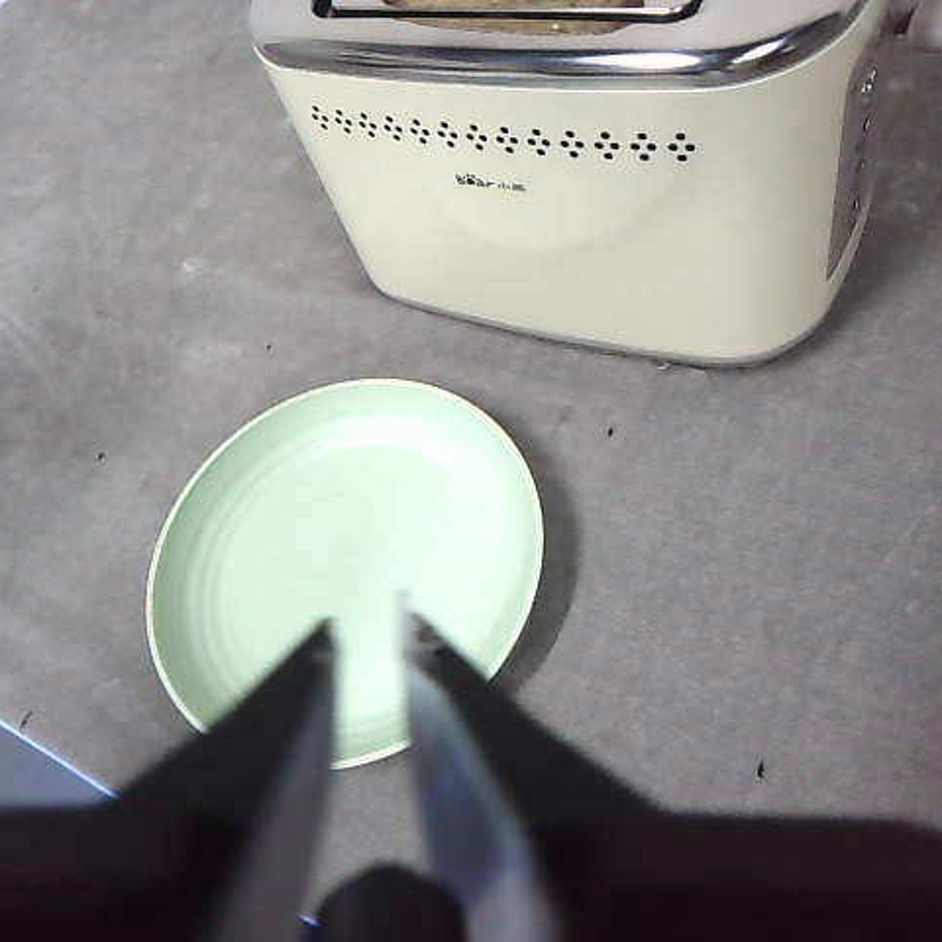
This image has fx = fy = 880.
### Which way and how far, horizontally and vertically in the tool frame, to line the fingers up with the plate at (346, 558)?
left 13 mm, then down 126 mm

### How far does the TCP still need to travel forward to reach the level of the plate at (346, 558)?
approx. 273 mm

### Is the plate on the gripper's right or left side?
left

